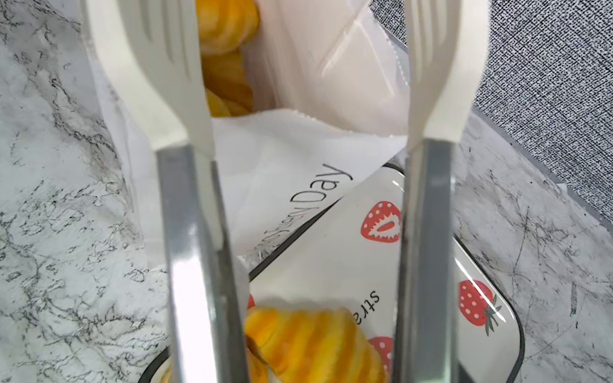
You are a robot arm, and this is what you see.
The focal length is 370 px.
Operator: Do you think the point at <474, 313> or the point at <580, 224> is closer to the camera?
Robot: The point at <474, 313>.
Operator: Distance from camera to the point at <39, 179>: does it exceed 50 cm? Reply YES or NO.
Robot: NO.
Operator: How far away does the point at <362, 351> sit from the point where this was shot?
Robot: About 34.9 cm.
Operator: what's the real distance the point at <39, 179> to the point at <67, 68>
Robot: About 11.4 cm.
